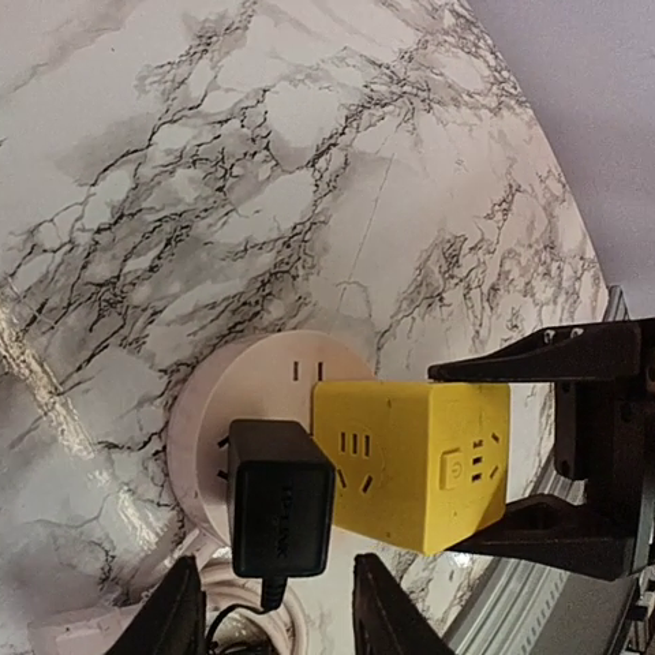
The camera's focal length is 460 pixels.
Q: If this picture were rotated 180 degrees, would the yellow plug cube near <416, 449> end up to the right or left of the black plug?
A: Left
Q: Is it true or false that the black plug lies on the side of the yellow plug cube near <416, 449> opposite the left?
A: False
